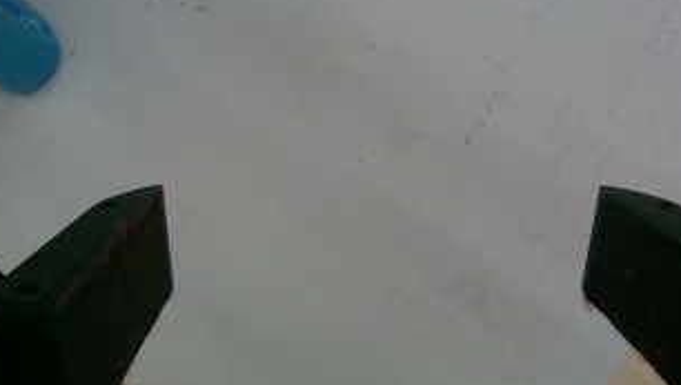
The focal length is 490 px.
**Question:** I need to know: is point (577, 297) nearer the camera than point (165, 65) is? Answer yes or no.
**Answer:** yes

**Question:** How much distance separates the camera from point (452, 132)?
**Answer:** 273 mm

**Question:** How far does the camera sit from point (168, 12)?
**Answer:** 304 mm

**Question:** What depth does the camera see point (50, 123) at?
**Answer:** 297 mm

**Question:** Estimate the distance from the camera to point (314, 194).
**Answer:** 274 mm

